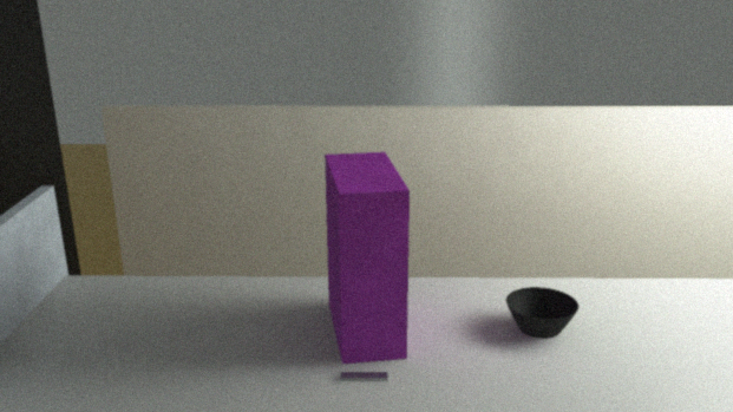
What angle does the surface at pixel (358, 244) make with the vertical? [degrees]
0
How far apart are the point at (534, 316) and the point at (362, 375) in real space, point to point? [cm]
31.3
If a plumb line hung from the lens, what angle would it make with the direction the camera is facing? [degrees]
70
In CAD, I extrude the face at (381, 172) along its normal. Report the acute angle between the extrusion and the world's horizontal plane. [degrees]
90
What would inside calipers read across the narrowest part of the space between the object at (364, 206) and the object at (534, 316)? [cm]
16.2
